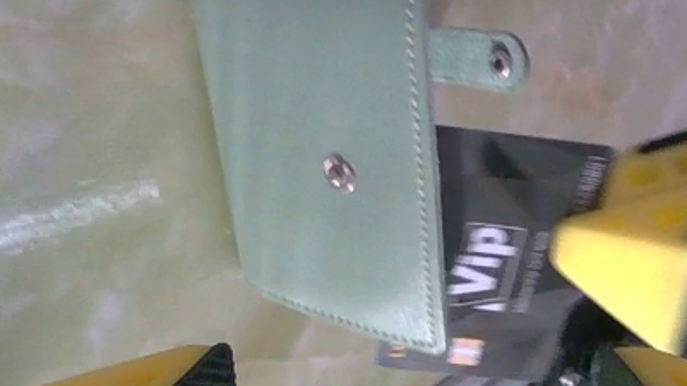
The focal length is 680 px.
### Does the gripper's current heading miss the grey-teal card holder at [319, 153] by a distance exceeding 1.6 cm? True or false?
True.

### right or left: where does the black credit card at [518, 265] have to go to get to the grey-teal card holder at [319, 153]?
Left.

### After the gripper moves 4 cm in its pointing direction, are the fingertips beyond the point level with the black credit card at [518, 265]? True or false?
False.

